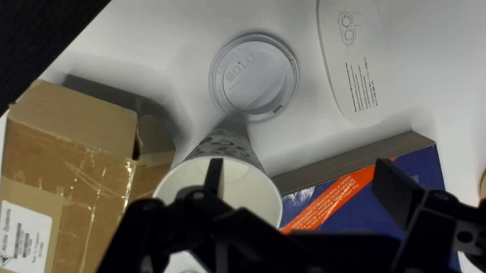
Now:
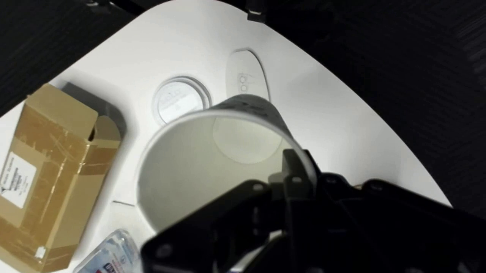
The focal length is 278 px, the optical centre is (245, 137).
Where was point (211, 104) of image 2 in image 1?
[300, 69]
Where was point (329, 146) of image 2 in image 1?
[474, 101]
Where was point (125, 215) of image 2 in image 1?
hidden
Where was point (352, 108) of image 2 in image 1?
out of view
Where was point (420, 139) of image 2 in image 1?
hidden
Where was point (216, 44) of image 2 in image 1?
out of view
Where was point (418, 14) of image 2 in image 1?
out of view
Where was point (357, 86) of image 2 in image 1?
hidden
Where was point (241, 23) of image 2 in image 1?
out of view
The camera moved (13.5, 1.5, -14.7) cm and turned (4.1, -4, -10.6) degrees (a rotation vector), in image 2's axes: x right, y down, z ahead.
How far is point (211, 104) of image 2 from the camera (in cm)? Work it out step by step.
Same point in image 1: (300, 69)
Lens distortion: small
Corrected for the turn = (300, 69) rotated by (-4.1, 4, 10.6) degrees = (329, 102)
Shift in x = 329 - 211 = 118 px
Pixels from centre = 329 - 245 = 84 px
Depth = (focal length * move right - pixels from centre * move ahead) / shift = (278 * 13.5 - 84 * (-14.7)) / 118 = (3753 - (-1234.8)) / 118 = 4987.8 / 118 = 42.3 cm
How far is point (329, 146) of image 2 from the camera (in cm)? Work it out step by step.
Same point in image 1: (474, 101)
Lens distortion: small
Corrected for the turn = (474, 101) rotated by (-4.1, 4, 10.6) degrees = (509, 166)
Shift in x = 509 - 329 = 180 px
Pixels from centre = 509 - 245 = 264 px
Depth = (focal length * move right - pixels from centre * move ahead) / shift = (278 * 13.5 - 264 * (-14.7)) / 180 = (3753 - (-3880.8)) / 180 = 7633.8 / 180 = 42.4 cm
